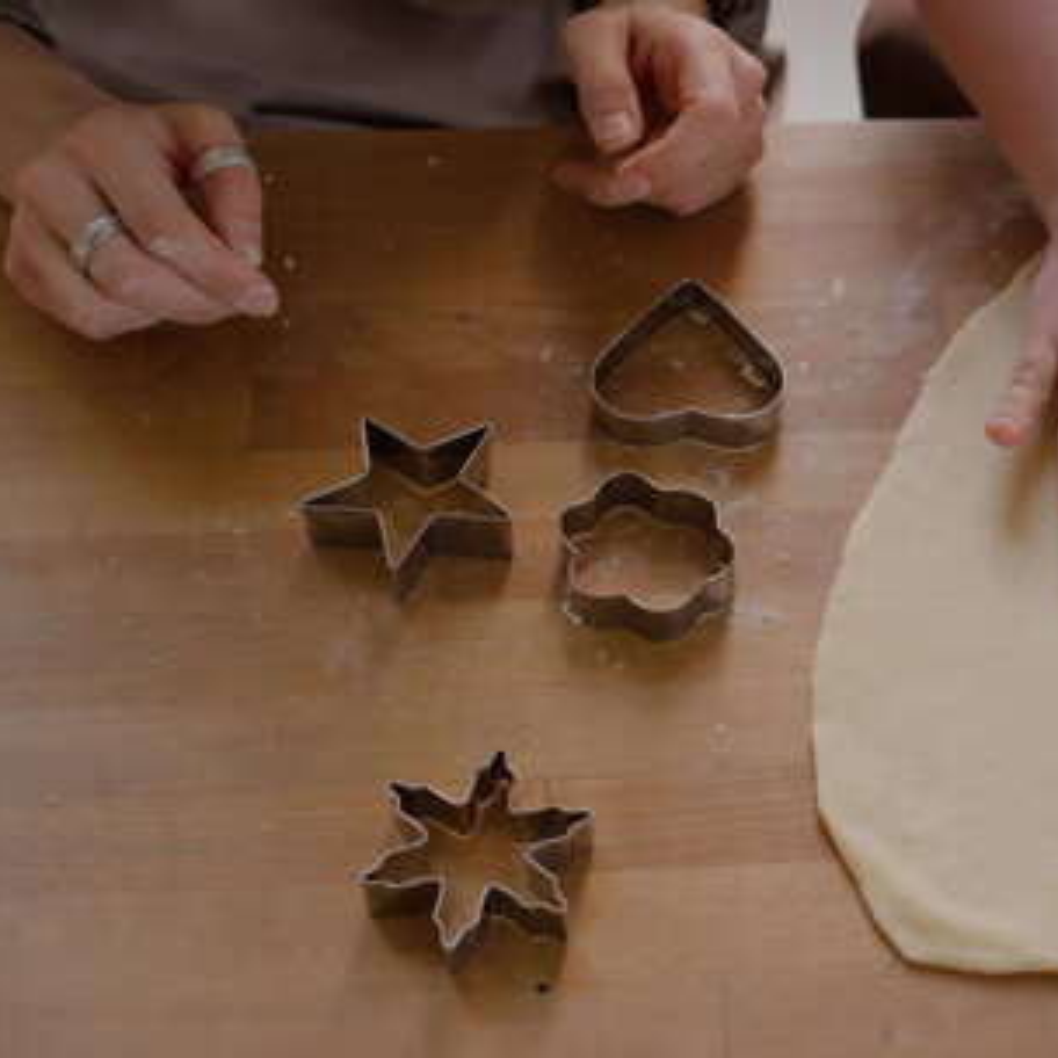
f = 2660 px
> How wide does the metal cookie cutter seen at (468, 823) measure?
8.1 centimetres
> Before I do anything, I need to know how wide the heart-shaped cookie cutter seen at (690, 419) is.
7.7 centimetres
